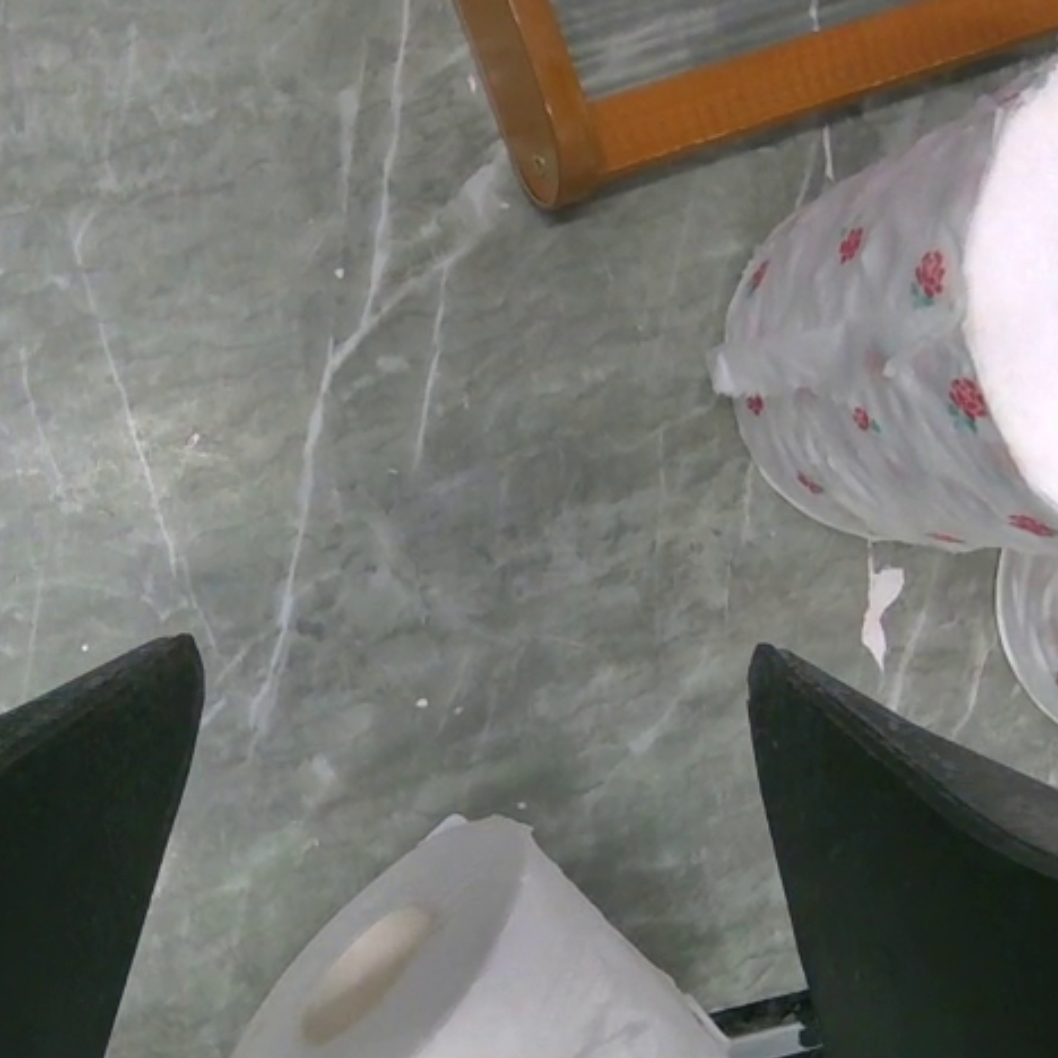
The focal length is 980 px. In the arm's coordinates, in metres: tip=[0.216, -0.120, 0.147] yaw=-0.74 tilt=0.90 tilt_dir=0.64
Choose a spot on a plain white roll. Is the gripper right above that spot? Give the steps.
Plain white roll: at (1054, 360)
Where the gripper would land: (379, 600)
Gap right in the picture ≈ 0.122 m
Gap up in the picture ≈ 0.056 m
Picture right, in the arm's axes = (cos(yaw), sin(yaw)) = (cos(-0.74), sin(-0.74)) = (0.738, -0.674)
Picture up, in the arm's axes = (-sin(yaw), cos(yaw)) = (0.674, 0.738)
Move = gap right * picture right + gap up * picture up = 0.122 * (0.738, -0.674) + 0.056 * (0.674, 0.738) = (0.128, -0.041) m
New position = tip + move = (0.216, -0.120) + (0.128, -0.041) = (0.344, -0.161) m
Distance to move = sqrt(0.128^2 + (-0.041)^2) = 0.134 m
Lined up (within 0.02 m)? 0.134 >= 0.02, so no
